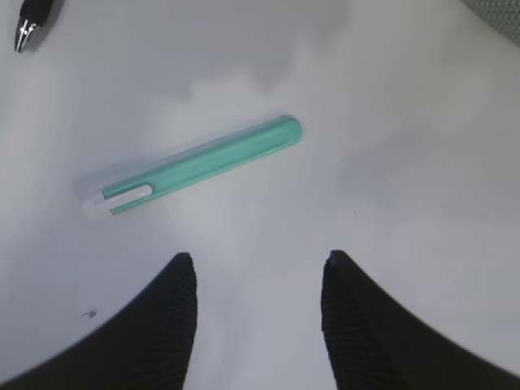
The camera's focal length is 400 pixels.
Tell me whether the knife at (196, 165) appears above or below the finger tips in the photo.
Above

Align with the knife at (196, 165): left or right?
Left

